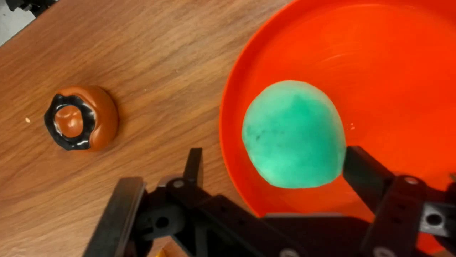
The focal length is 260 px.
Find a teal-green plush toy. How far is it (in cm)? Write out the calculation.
Pixel: (296, 142)
Edges: (275, 83), (312, 187)
Size in the image = √((312 − 275)² + (187 − 83)²) = 110 px
Physical size ≈ 6.8 cm
Depth = focal length × physical size ÷ size in the image = 260 × 6.8 ÷ 110 = 16.1 cm
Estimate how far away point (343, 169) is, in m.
0.164
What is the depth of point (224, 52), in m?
0.210
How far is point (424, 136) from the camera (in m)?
0.186
